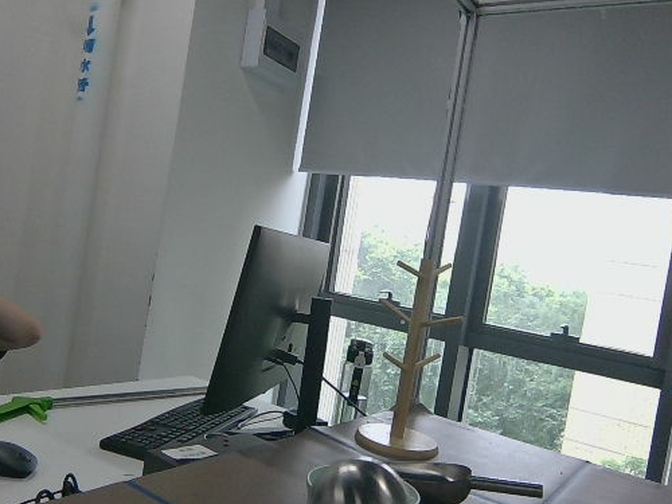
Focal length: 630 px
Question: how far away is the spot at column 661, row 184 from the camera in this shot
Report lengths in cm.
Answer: Approximately 235.4 cm.

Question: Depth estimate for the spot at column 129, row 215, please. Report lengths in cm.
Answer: Estimated at 248.5 cm.

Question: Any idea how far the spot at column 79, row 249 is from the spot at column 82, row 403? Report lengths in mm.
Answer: Close to 1298 mm.

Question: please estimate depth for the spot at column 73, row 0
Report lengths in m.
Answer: Roughly 2.613 m.

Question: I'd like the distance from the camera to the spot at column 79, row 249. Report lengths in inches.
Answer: It's 100.4 in away.

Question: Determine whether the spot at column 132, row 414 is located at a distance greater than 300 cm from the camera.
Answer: no

